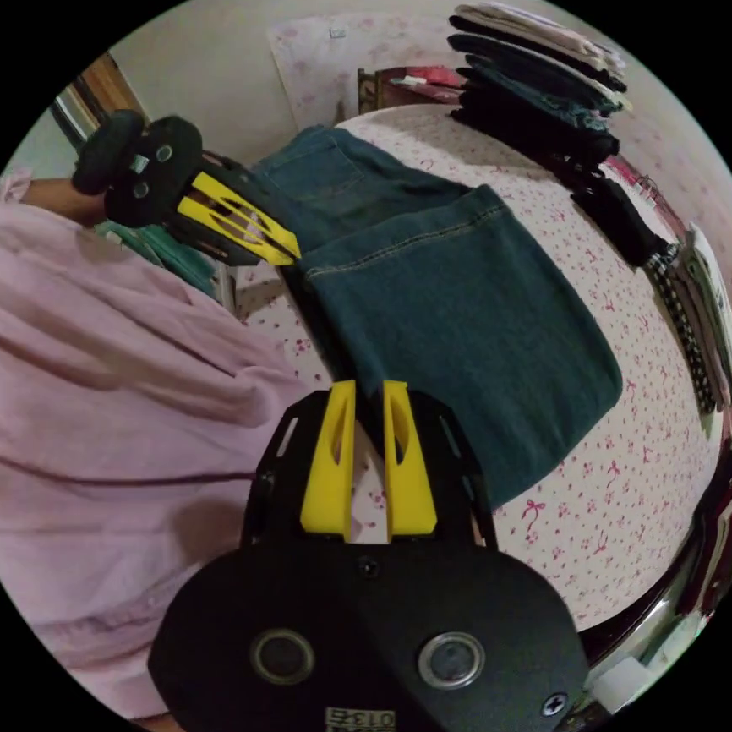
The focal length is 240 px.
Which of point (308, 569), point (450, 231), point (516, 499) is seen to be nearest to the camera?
point (308, 569)

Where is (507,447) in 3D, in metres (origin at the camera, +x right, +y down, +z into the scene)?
(0.167, 0.093, 0.237)

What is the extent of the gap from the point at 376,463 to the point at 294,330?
0.206 m

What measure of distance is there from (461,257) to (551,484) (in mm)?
335

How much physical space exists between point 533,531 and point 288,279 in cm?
50.3

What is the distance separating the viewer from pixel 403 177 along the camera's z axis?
0.368m

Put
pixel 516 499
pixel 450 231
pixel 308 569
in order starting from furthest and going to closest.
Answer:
pixel 450 231, pixel 516 499, pixel 308 569

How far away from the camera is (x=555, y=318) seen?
26.9 centimetres

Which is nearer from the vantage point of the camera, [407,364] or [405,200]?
[407,364]

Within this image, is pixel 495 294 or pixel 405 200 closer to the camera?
pixel 495 294

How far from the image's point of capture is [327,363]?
0.299 meters

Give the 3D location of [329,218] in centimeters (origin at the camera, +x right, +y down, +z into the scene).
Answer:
(-6.1, -24.7, 35.2)

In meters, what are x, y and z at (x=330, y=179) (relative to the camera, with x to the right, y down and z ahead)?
(-0.067, -0.364, 0.380)

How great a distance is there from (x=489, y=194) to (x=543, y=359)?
268 mm

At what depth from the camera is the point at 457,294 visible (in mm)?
287

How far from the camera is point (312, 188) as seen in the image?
1.227 ft

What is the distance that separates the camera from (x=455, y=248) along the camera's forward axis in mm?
302

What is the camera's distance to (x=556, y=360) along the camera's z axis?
25.7cm

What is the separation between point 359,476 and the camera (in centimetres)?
25.5

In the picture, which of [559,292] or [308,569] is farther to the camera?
[559,292]

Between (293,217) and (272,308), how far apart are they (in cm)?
17.2

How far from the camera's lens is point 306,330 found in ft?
1.035

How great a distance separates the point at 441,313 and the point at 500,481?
216mm
